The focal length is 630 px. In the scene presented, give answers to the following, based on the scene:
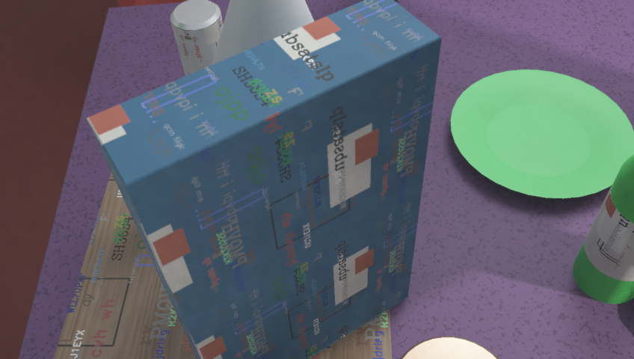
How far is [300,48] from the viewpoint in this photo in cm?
35.3

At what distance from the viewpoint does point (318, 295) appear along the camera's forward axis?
47.9 cm

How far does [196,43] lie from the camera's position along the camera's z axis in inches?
25.92

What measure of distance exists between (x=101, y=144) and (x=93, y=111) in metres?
0.483

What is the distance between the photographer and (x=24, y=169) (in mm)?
1857

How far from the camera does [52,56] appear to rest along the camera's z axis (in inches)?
86.32

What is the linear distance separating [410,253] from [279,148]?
0.220m

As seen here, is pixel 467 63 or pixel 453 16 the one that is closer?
pixel 467 63

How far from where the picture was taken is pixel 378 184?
1.382 ft

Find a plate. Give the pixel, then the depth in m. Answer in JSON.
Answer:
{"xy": [542, 133], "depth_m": 0.702}

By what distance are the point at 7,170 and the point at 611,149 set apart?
170.9 centimetres

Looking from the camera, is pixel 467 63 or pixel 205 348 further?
pixel 467 63

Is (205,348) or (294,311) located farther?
(294,311)

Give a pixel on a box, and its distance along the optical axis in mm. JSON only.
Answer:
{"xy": [283, 182], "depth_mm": 361}

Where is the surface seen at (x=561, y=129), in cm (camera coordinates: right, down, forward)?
(27.4, -5.7, 70.5)

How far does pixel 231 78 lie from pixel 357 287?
234mm

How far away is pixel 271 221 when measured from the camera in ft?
1.246

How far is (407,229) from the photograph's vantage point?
0.489 metres

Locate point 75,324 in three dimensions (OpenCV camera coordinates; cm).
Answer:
(-22.3, 13.4, 58.1)
